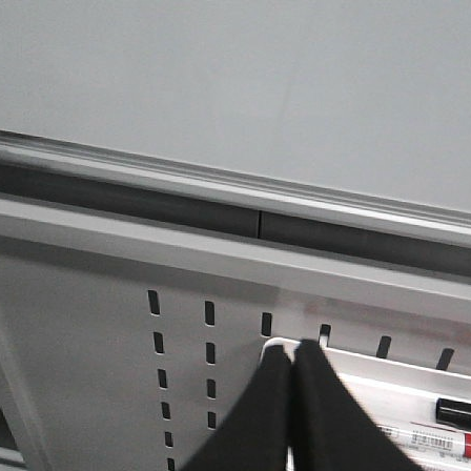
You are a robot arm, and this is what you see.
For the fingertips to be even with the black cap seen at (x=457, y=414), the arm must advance 17 centimeters.
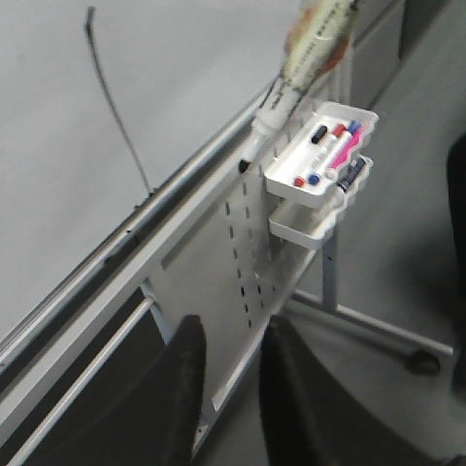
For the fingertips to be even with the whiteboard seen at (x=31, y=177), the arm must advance 21 centimeters.
